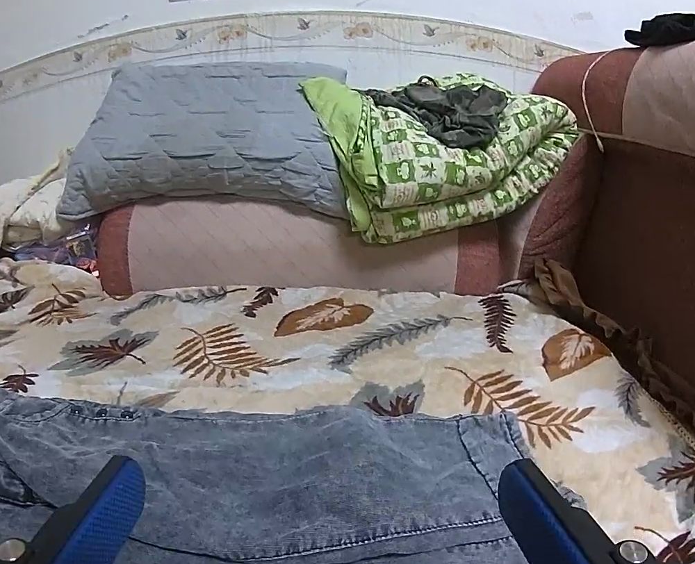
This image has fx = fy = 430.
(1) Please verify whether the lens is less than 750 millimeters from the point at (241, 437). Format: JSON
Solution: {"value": true}
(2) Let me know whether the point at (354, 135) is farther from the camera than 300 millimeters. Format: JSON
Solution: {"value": true}
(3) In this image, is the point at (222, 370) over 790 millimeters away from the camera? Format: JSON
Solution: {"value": false}
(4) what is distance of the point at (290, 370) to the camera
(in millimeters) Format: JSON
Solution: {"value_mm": 505}
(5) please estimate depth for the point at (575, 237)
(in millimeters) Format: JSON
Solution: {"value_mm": 770}
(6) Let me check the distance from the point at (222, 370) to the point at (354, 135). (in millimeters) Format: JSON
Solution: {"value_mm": 435}
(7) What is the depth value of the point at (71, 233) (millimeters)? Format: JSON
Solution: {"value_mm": 744}
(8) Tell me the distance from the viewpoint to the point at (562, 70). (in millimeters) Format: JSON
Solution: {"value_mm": 799}
